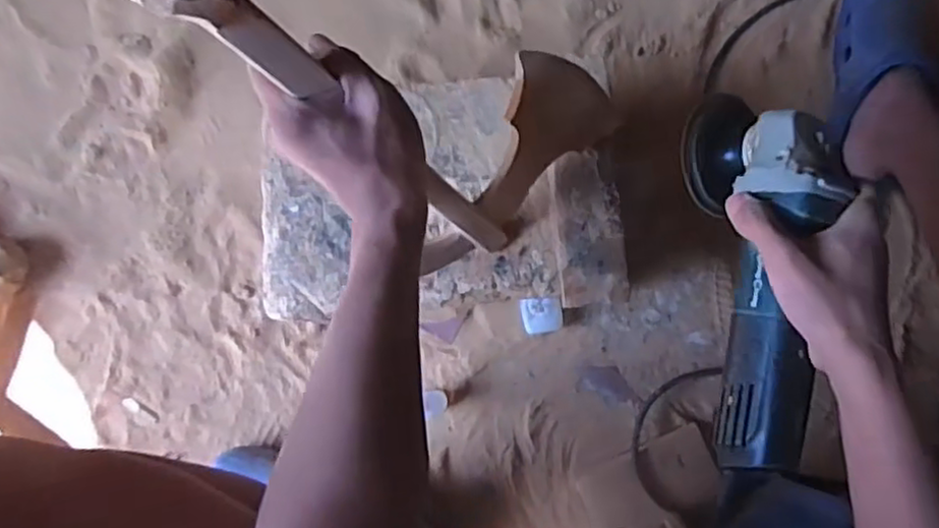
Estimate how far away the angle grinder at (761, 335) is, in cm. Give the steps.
Endpoints: (768, 112), (768, 475)
Physical size ≈ 25.8 cm
Size in the image = 475 - 112 = 363 px
Focal length ≈ 700 px
Depth = focal length · physical size / size in the image = 700 · 25.8 / 363 = 49.8 cm
